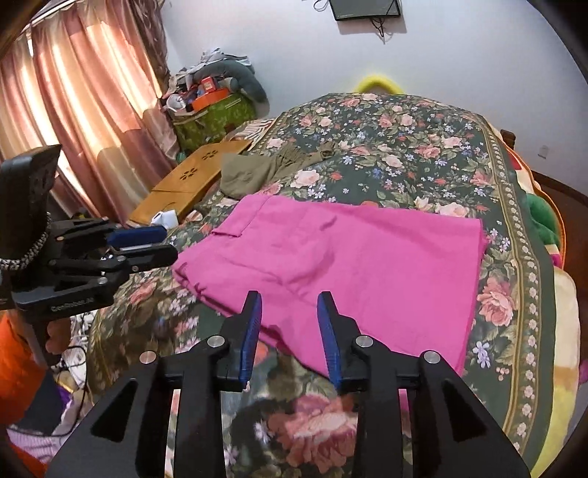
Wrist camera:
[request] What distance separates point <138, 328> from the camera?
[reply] approximately 0.19 meters
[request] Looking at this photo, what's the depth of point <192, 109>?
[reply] approximately 1.38 meters
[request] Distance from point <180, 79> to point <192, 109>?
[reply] approximately 0.47 meters
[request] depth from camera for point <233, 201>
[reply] approximately 0.54 meters
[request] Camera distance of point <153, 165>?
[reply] approximately 1.51 meters
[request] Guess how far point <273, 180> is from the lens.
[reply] approximately 0.56 meters
